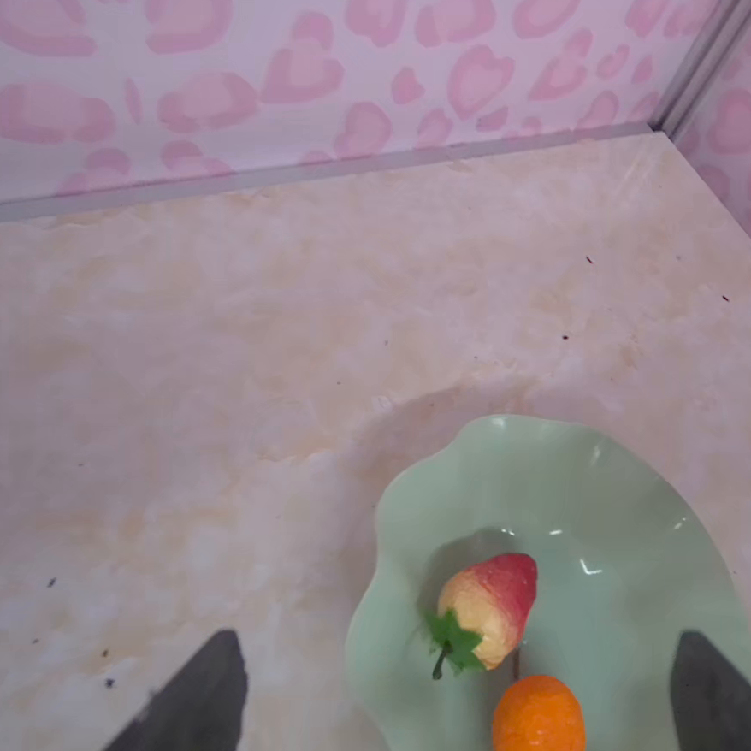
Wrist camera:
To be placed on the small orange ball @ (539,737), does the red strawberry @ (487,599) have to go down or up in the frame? down
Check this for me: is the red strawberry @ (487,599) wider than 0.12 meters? no
